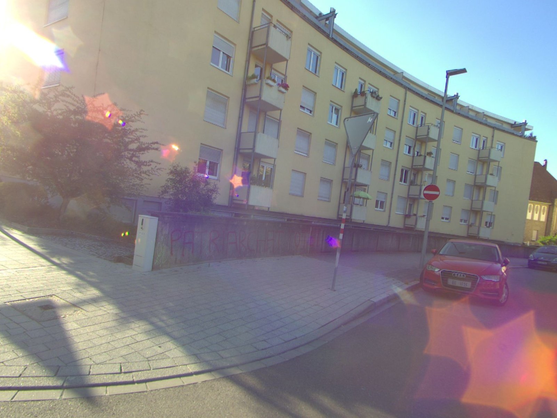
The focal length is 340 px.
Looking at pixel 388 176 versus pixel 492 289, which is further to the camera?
pixel 388 176

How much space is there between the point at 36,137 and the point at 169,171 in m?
6.74

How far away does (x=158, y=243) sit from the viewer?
250 inches

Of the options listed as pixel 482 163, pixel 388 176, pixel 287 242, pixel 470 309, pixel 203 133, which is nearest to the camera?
pixel 470 309

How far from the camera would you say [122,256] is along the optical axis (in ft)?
24.2

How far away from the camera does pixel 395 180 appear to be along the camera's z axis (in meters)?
32.4

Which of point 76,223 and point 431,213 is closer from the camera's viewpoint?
point 76,223

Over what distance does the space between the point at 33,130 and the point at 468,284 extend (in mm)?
12095

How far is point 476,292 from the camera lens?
7.87 meters

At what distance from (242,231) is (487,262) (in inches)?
240

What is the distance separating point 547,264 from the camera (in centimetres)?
2125

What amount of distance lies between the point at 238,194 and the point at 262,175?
498cm

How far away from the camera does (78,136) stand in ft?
36.2

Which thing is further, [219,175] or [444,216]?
[444,216]

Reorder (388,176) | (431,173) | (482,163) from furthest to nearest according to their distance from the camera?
(482,163) > (431,173) > (388,176)

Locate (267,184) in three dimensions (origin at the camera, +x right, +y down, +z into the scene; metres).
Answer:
(-0.67, -1.37, 20.09)

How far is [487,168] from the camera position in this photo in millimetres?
40411

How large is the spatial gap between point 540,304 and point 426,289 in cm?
311

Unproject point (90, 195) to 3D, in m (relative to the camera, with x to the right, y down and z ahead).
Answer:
(-6.00, -0.42, 10.78)

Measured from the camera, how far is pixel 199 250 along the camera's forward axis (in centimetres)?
731

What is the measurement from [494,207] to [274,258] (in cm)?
4083

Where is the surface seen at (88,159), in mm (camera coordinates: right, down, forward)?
(-5558, -1381, 9918)

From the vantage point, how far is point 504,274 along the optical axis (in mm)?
8186
